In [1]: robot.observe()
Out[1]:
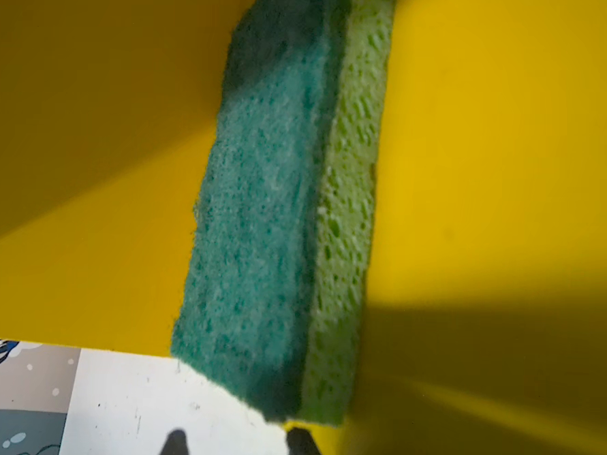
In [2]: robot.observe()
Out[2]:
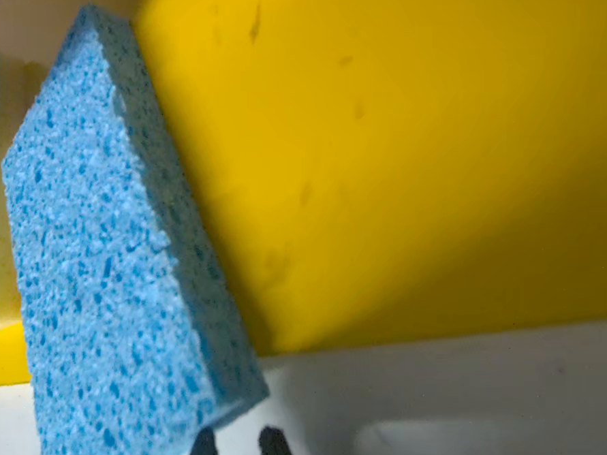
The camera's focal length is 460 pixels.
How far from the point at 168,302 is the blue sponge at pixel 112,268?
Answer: approximately 0.025 m
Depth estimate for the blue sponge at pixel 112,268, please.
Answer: approximately 0.108 m
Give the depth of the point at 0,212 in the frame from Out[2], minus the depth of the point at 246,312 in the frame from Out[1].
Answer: 0.060 m
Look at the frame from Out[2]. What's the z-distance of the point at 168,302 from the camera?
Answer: approximately 0.093 m
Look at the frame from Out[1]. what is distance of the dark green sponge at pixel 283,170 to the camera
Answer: approximately 0.113 m
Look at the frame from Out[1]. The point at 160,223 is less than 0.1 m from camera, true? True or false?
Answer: false
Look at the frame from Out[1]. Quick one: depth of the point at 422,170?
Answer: approximately 0.100 m
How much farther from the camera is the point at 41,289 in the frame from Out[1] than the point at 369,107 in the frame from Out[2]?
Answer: 0.085 m
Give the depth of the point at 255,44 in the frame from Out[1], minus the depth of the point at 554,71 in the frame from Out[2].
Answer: 0.073 m
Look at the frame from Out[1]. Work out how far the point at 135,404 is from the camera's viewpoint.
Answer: approximately 0.281 m
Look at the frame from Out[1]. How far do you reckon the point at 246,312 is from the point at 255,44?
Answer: approximately 0.081 m
